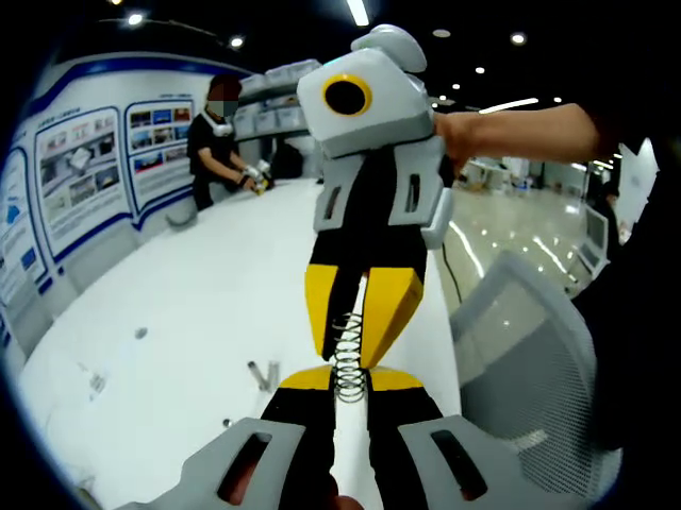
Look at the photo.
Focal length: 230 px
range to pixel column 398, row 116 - 4 in
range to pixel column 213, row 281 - 19 in
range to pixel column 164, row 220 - 69 in
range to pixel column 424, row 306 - 16 in
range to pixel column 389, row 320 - 4 in
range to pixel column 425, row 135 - 4 in
